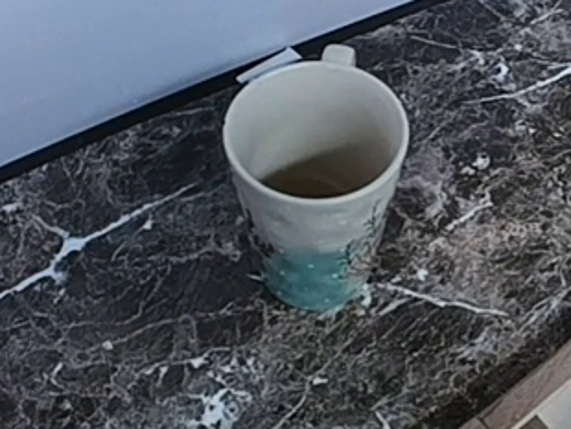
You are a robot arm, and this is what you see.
Q: Distance between the spot at x=356, y=221 and the spot at x=533, y=361 please
Measure in cm. Tell me briefly.
A: The distance is about 16.8 centimetres.
Q: How far does the camera sit from the spot at x=372, y=91 in cm? Tell me briefly.
A: It's 32.6 centimetres away.
Q: Let me know the depth of the spot at x=269, y=275. Measure in cm. Tell me briefly.
A: Somewhere near 38.6 centimetres.
Q: Farther one, the spot at x=546, y=359 or the spot at x=533, y=6? Tell me briefly.
A: The spot at x=533, y=6, it's more distant.
